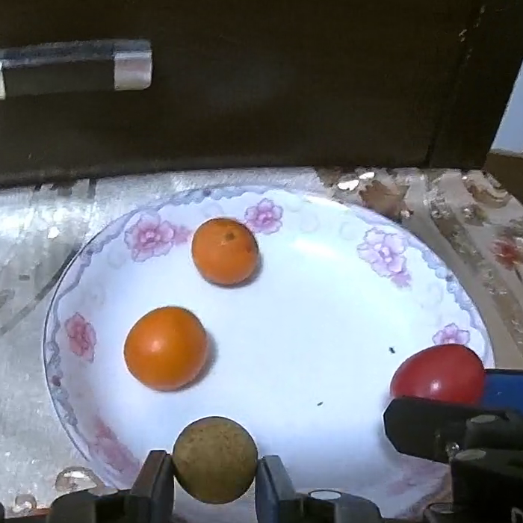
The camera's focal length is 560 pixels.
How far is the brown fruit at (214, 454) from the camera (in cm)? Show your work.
Actual span ~ 2.4 cm
Edges: (205, 503), (222, 417)
Span in the image = sqrt((222 - 205)**2 + (503 - 417)**2) = 88 px
Depth = focal length * actual span / span in the image = 560 * 2.4 / 88 = 15.3 cm
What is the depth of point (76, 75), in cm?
23.7
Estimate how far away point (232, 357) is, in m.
0.24
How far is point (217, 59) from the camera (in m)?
0.26
